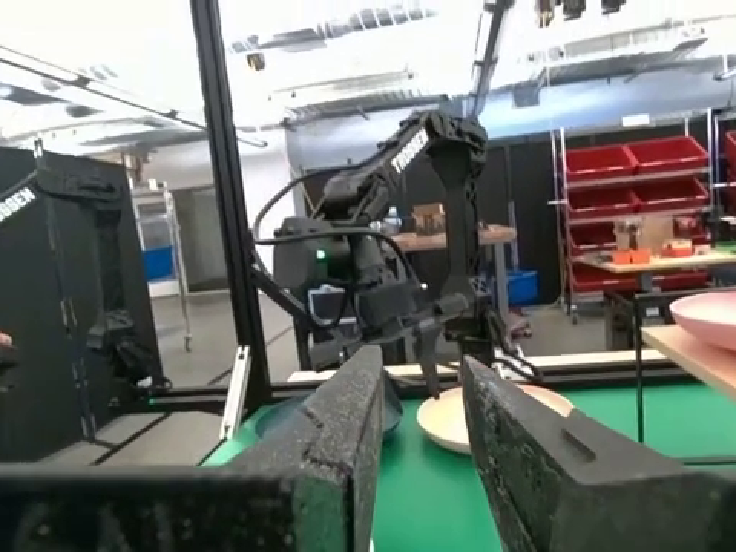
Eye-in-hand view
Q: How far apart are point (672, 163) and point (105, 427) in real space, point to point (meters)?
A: 4.296 meters
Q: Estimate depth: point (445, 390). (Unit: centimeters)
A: 74.0 centimeters
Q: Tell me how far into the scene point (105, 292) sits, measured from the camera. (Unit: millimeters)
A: 808 millimeters
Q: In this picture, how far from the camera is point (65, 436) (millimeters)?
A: 2756 millimeters
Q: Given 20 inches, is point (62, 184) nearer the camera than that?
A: no
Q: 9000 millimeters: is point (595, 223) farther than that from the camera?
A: no
